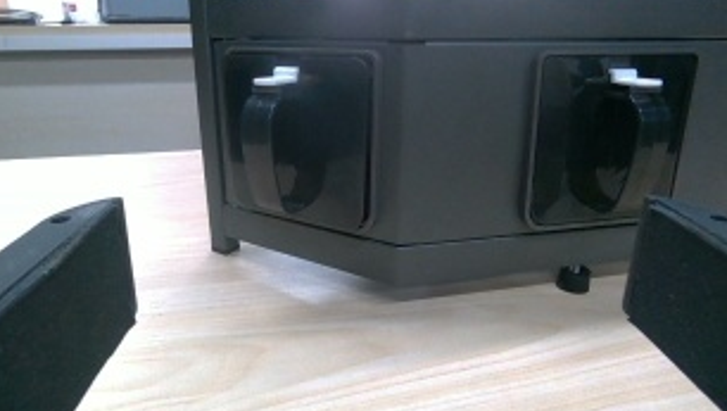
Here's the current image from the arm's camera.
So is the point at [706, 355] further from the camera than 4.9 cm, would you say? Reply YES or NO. YES
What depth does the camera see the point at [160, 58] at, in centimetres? around 144.1 cm
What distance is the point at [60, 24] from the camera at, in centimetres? around 132.8 cm
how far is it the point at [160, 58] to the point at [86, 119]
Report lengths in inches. around 10.9 in
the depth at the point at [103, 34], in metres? around 1.355 m
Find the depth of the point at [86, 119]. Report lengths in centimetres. around 142.4 cm
